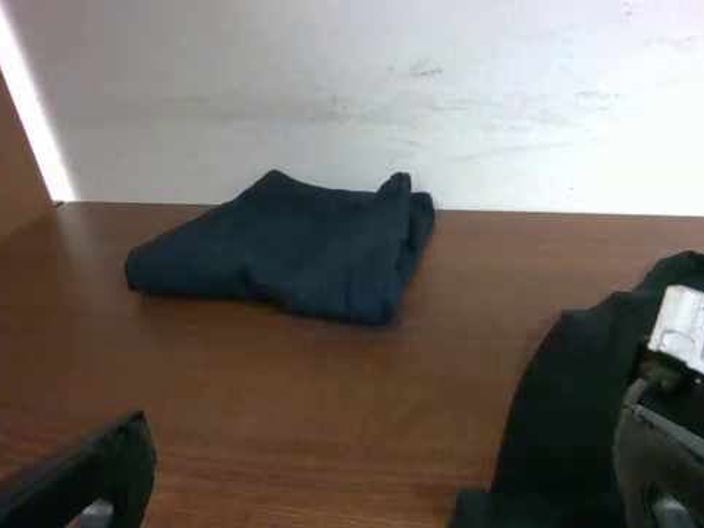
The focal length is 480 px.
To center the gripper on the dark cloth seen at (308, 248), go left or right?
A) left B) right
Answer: A
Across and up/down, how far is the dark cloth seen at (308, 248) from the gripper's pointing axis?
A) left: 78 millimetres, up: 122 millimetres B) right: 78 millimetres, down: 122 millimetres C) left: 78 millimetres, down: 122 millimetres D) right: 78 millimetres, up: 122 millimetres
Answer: C
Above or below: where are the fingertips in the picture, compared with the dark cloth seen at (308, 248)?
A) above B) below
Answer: B
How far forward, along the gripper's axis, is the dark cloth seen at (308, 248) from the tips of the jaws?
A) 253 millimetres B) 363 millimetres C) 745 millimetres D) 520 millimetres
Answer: B
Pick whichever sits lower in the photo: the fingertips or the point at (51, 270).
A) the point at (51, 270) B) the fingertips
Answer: B
